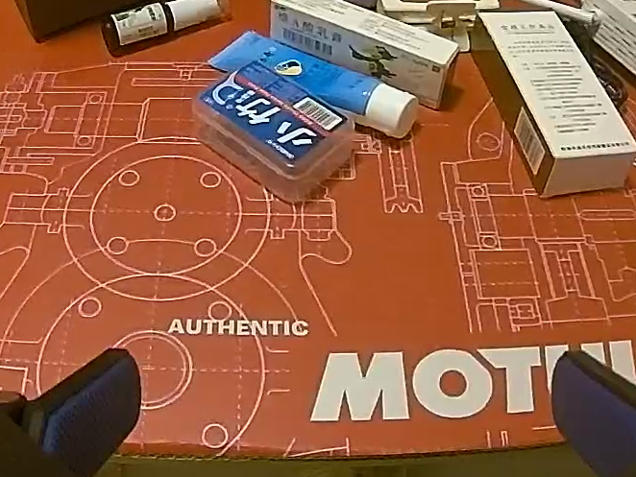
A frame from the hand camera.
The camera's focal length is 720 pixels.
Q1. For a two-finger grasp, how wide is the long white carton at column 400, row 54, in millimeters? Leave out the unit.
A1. 40

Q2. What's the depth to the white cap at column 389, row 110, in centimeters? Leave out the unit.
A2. 42.0

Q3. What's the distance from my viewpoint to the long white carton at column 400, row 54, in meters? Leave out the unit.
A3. 0.441

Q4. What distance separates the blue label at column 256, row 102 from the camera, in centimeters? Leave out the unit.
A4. 40.5

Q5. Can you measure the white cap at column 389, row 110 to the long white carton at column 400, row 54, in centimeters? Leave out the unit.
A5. 4.4

